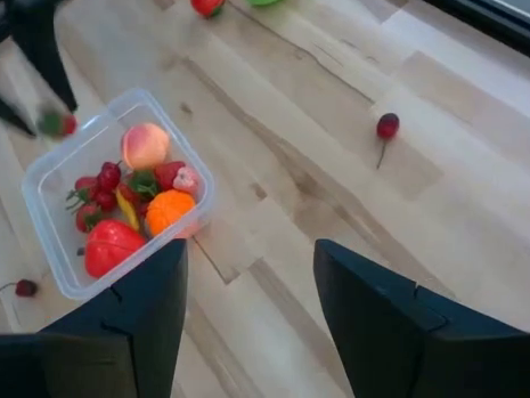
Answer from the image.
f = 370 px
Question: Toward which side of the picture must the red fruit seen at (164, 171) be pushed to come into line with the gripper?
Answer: right

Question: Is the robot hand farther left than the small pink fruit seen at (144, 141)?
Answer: no

